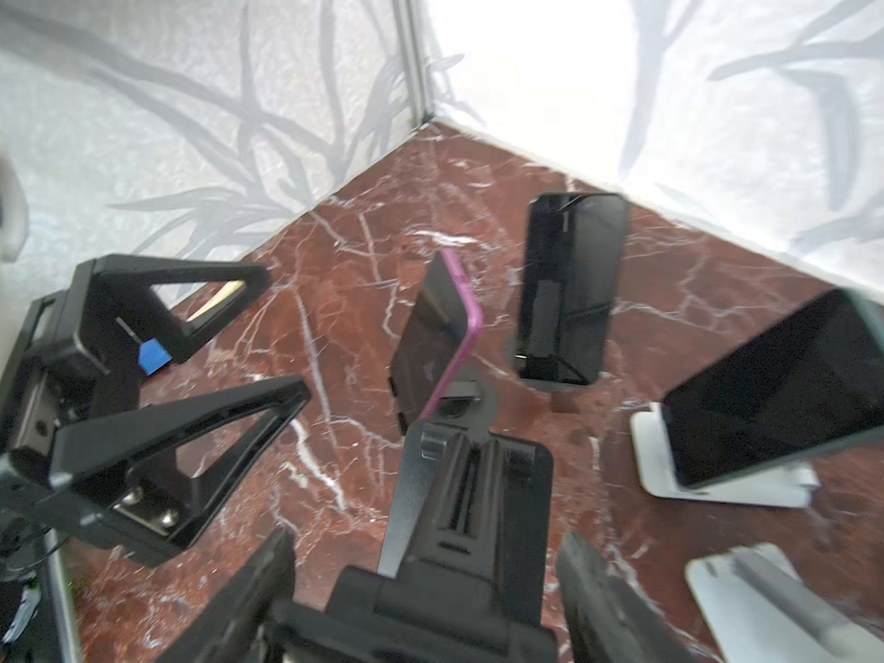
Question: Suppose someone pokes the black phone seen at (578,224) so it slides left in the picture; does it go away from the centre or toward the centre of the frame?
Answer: Toward the centre

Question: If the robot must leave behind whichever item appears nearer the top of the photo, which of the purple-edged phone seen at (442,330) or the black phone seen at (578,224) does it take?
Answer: The purple-edged phone

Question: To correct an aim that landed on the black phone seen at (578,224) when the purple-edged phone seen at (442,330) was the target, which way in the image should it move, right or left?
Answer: Left

